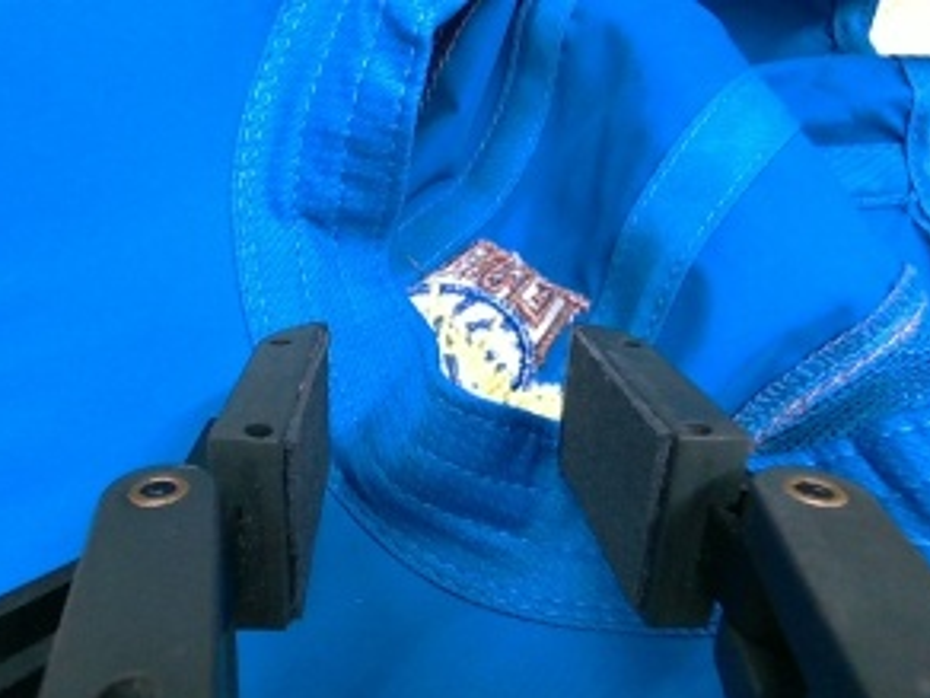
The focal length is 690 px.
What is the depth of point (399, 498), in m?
0.12
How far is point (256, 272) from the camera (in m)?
0.12
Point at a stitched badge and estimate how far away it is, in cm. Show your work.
Location: (501, 326)
Edge pixels: (411, 298), (551, 340)
Span in the image = √((551 − 411)² + (340 − 298)²) = 146 px
Actual span ≈ 2.7 cm
Depth = focal length × actual span ÷ span in the image = 690 × 2.7 ÷ 146 = 12.8 cm
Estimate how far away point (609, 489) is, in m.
0.09
